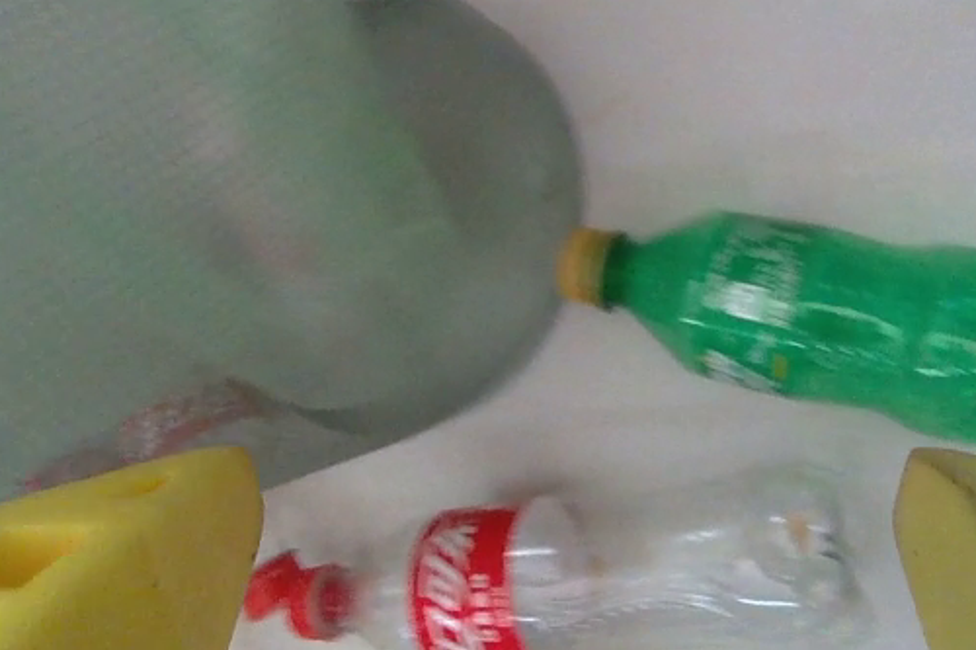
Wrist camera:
**Question:** Can you tell me whether the red-capped bottle at (594, 584) is more than 20 inches from the gripper's fingertips in a straight line? Write 1 for yes and 0 for no.
**Answer:** 0

**Question:** To line up sideways with the green bottle at (836, 321), should the gripper move to the left or to the right?
**Answer:** right

**Question:** Would the gripper's fingertips be past the green bottle at (836, 321) after a 2.7 inches push forward? Write 1 for yes and 0 for no.
**Answer:** 0

**Question:** Image-space vertical direction needed to move the red-capped bottle at (594, 584) onto the green bottle at (836, 321): up or down?
**Answer:** up

